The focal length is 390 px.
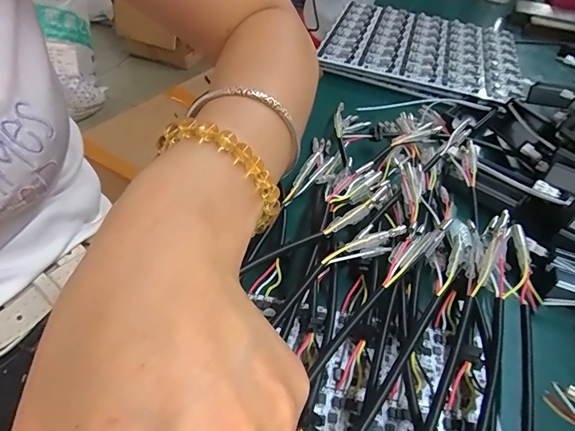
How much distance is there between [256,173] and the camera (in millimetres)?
170

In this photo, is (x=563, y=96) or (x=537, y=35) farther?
(x=537, y=35)

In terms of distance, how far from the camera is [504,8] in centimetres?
59.2

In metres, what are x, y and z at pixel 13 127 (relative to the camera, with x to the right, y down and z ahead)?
(-0.145, -0.047, 0.210)

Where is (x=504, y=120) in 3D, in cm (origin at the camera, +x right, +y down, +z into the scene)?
(19.0, -8.3, 34.0)

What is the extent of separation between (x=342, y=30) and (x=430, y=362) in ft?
1.238

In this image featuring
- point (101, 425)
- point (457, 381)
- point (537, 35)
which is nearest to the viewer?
point (101, 425)

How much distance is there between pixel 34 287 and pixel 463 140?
0.333 m

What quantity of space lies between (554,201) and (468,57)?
0.827ft

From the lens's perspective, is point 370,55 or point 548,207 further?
point 370,55

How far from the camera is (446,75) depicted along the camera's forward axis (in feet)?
1.272

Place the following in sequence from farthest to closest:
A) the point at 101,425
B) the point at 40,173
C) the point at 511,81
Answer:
the point at 511,81 → the point at 40,173 → the point at 101,425

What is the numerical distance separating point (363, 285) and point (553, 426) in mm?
105

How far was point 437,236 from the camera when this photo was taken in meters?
0.201

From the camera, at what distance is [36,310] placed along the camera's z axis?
10.95 inches

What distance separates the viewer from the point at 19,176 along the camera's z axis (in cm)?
22.0

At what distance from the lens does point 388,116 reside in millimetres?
344

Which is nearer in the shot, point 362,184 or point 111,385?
point 111,385

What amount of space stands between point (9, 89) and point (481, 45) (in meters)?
0.469

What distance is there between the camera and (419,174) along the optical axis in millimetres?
259

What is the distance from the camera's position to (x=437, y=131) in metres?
0.308

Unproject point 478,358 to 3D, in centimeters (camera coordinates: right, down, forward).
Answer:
(8.8, 6.5, 17.6)

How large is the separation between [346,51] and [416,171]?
203 mm
